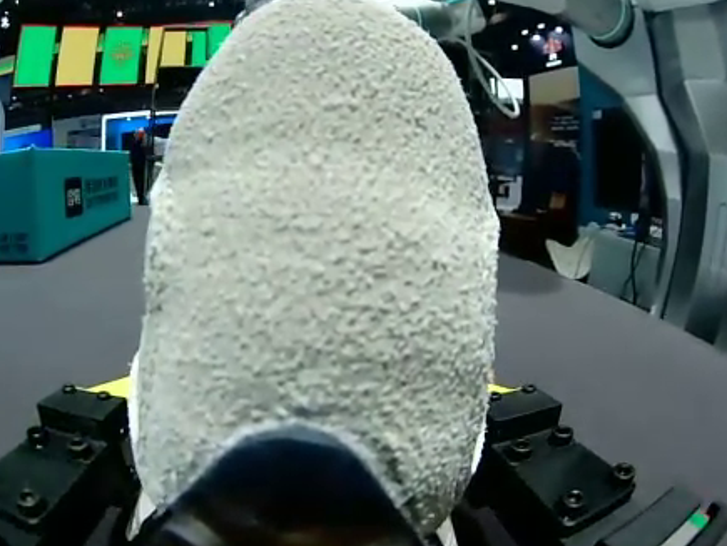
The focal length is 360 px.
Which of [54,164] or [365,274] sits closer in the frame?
[365,274]

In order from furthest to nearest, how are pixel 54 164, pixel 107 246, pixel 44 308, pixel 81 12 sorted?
pixel 81 12, pixel 107 246, pixel 54 164, pixel 44 308

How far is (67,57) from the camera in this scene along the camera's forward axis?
3.10m

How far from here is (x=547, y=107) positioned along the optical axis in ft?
11.43

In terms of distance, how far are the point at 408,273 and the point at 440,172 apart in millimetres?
19

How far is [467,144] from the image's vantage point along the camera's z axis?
62 mm

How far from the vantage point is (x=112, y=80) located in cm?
353.6

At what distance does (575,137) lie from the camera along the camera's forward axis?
3.19 meters

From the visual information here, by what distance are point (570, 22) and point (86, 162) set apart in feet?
2.58

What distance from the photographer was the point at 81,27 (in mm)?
3014

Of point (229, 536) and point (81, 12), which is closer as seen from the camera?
point (229, 536)

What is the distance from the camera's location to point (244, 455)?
0.05m

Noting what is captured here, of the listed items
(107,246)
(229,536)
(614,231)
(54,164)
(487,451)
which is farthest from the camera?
(614,231)

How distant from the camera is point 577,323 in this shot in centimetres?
24.9

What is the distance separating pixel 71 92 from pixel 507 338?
5925 millimetres

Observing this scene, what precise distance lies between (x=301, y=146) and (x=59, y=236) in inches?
18.38

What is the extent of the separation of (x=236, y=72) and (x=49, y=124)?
6013 millimetres

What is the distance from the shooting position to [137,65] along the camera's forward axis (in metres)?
3.62

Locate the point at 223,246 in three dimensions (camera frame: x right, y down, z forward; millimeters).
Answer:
(-21, -4, 50)

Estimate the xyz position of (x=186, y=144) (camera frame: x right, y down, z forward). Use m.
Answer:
(-0.030, -0.022, 0.053)

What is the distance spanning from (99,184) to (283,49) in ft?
1.89

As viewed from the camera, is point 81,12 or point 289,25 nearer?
point 289,25

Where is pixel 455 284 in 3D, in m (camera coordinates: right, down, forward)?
(0.015, 0.002, 0.057)
